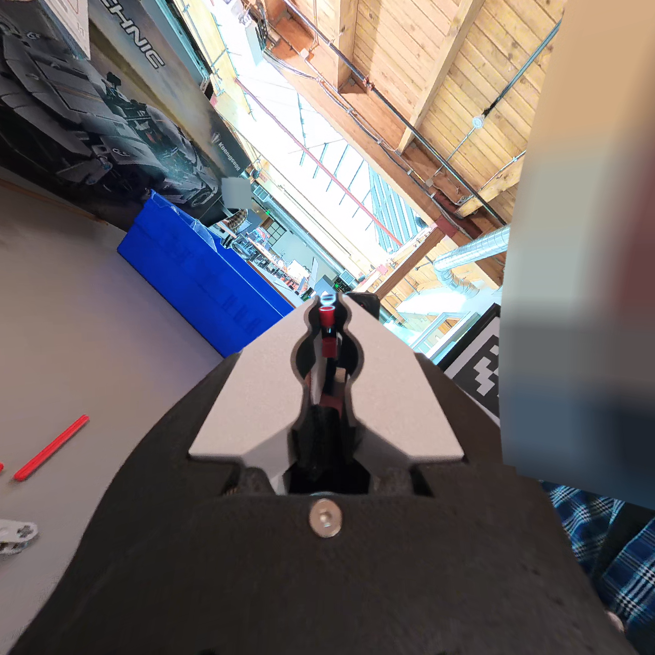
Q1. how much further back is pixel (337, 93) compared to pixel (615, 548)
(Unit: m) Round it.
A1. 3.71

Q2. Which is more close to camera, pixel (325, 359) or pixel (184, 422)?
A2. pixel (184, 422)

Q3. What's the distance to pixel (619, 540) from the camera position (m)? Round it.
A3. 0.21

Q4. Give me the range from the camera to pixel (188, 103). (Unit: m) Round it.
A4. 0.42

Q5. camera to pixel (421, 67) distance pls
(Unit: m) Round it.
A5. 2.99

